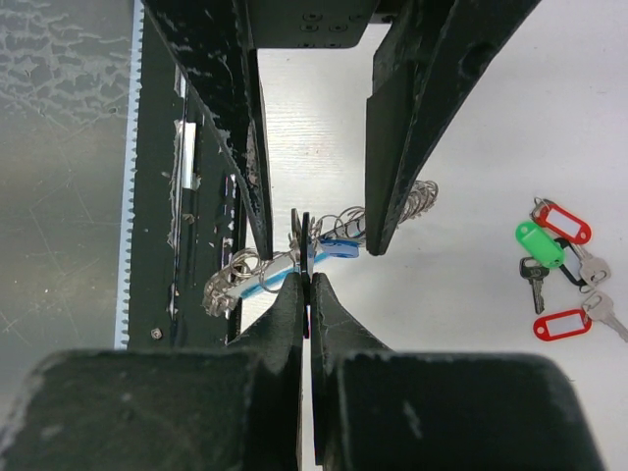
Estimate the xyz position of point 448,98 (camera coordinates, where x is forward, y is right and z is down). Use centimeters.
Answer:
(9.9, 3.5, -3.6)

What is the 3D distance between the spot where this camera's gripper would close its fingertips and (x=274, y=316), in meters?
0.052

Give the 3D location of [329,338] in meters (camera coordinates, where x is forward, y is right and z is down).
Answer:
(0.084, 0.003, 0.022)

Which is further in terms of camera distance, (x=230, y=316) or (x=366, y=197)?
(x=230, y=316)

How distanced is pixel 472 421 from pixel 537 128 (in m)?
0.390

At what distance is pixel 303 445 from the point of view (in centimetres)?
7.4

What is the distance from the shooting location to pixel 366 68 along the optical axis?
37.5cm

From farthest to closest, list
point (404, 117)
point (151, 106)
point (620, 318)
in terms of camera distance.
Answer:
1. point (151, 106)
2. point (620, 318)
3. point (404, 117)

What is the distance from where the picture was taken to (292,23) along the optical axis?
0.396 ft

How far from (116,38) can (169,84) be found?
85 millimetres

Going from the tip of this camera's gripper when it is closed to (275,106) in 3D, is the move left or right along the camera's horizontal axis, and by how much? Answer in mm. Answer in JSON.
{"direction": "left", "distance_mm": 38}

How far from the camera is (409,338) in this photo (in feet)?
1.195

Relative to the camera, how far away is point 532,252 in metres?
0.343

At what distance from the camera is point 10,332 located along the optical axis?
429mm

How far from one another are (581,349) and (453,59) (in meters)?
0.356

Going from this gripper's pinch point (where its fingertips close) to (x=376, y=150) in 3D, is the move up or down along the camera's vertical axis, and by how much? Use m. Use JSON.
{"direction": "up", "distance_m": 0.047}

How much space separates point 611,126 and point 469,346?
0.237 metres

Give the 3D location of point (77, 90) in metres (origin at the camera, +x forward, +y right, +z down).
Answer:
(0.421, -0.263, -0.162)

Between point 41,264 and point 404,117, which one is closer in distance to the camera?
point 404,117

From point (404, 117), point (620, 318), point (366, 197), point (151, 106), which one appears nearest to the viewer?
point (404, 117)

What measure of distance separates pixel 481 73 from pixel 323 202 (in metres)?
0.287

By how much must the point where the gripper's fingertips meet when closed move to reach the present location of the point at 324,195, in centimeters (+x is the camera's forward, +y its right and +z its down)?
(23.0, 1.2, -5.7)

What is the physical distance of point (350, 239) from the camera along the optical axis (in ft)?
0.713

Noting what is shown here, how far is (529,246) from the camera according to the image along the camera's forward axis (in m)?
0.345

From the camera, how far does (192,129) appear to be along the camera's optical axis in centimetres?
40.0

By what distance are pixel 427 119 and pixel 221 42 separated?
0.055 metres
